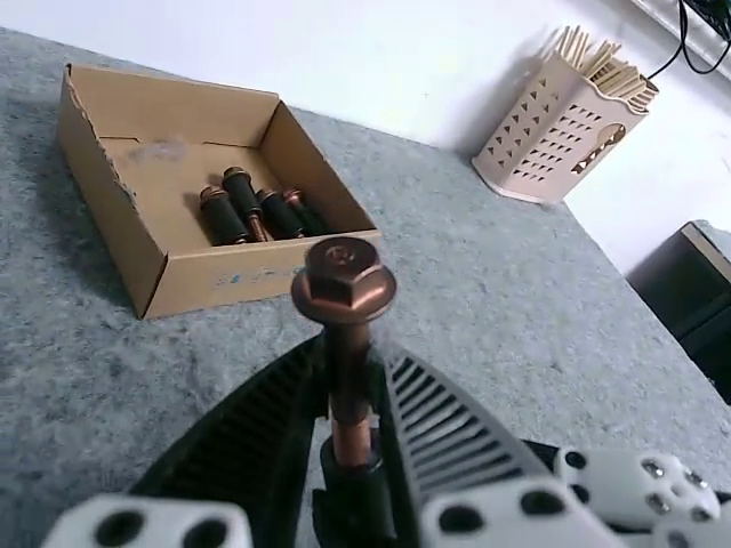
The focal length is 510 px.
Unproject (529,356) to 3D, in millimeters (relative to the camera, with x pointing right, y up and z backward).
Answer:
(136, -69, -426)

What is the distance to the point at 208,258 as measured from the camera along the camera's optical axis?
253 mm

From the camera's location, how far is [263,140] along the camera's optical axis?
0.425 metres

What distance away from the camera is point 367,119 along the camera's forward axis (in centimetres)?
56.8

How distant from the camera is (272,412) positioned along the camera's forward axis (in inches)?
4.09

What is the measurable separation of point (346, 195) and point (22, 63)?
0.243 meters

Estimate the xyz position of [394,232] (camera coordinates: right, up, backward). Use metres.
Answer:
(0.026, 0.036, -0.456)

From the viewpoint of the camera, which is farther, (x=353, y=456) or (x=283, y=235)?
(x=283, y=235)

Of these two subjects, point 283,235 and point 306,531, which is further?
point 283,235

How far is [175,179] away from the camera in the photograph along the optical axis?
0.353 meters

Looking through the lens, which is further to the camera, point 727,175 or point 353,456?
point 727,175

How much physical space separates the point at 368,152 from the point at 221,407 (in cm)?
45.9

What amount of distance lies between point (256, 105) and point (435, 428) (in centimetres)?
35.2

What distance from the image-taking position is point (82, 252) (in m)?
0.277

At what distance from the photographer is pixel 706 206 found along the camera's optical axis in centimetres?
106.5

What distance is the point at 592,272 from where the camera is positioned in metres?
0.623

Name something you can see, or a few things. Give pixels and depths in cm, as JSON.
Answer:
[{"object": "cardboard box wall", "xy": [107, 193], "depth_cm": 27.2}, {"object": "copper bolt", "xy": [342, 285], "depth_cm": 10.7}]

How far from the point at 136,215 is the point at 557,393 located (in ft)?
1.088
